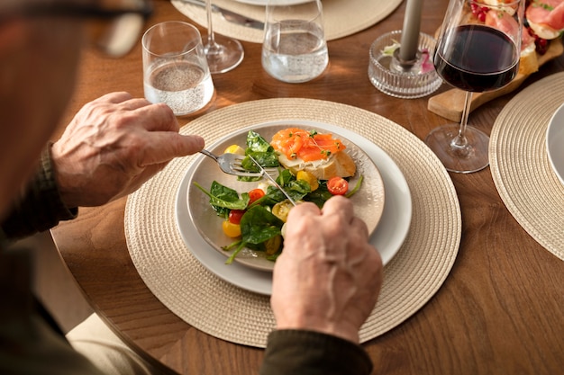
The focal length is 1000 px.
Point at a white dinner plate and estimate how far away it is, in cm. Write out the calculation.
Location: (262, 279)
Endpoints: (188, 248), (408, 191)
Apparent span = sqrt((408 - 188)^2 + (248 - 191)^2) = 227 px
Actual span: about 24.8 cm
Depth = focal length * actual span / apparent span = 1000 * 24.8 / 227 = 109.3 cm
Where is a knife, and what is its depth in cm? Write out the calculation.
Location: (272, 181)
Endpoints: (249, 155), (295, 205)
Apparent span = sqrt((295 - 249)^2 + (205 - 155)^2) = 68 px
Actual span: about 7.7 cm
Depth = focal length * actual span / apparent span = 1000 * 7.7 / 68 = 113.2 cm
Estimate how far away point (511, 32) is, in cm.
111.8
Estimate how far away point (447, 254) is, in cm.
108.0
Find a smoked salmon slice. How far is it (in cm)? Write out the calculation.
Location: (305, 144)
Endpoints: (271, 141), (345, 147)
Apparent span = sqrt((345 - 271)^2 + (147 - 141)^2) = 74 px
Actual span: about 8.5 cm
Depth = focal length * actual span / apparent span = 1000 * 8.5 / 74 = 114.9 cm
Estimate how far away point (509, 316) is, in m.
1.03
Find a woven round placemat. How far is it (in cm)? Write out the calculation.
Location: (255, 308)
Endpoints: (131, 249), (458, 206)
Apparent span = sqrt((458 - 131)^2 + (249 - 206)^2) = 330 px
Actual span: about 36.1 cm
Depth = focal length * actual span / apparent span = 1000 * 36.1 / 330 = 109.4 cm
